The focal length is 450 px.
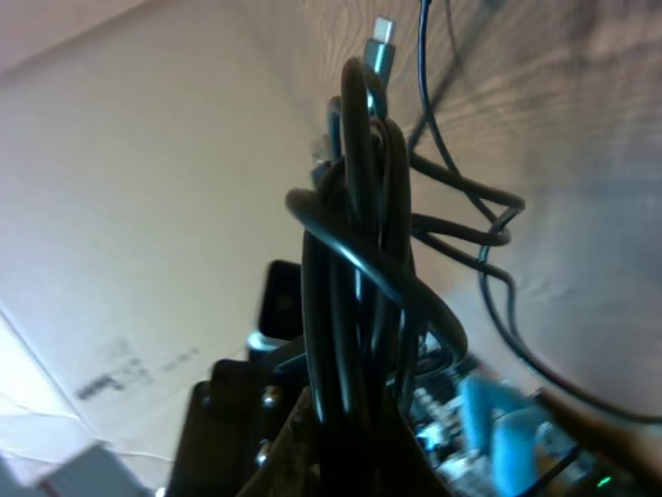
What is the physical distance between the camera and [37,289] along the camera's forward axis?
84.3cm

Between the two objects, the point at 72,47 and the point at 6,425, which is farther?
the point at 6,425

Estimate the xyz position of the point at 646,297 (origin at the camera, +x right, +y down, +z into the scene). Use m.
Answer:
(0.183, 0.028, 0.247)

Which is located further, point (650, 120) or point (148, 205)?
point (148, 205)

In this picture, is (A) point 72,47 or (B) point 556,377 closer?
(B) point 556,377

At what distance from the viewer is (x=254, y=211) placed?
0.89 metres

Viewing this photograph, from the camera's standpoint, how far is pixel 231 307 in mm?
904

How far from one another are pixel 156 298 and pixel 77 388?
225mm

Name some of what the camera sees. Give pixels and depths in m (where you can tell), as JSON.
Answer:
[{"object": "cardboard wall", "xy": [87, 207], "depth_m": 0.839}, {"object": "silver-tipped plug", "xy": [381, 33]}, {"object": "cables", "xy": [357, 249]}]

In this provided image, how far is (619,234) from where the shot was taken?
0.775 feet

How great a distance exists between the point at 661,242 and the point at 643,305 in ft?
0.20

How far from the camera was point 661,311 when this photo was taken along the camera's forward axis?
0.24 m

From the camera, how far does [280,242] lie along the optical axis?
2.967 ft

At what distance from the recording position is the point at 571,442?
460mm

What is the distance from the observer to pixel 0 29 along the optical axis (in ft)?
2.15

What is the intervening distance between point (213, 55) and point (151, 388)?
0.65 meters

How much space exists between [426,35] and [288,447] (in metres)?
0.30

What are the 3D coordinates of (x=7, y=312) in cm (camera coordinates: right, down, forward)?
(-58.2, 11.5, 84.2)
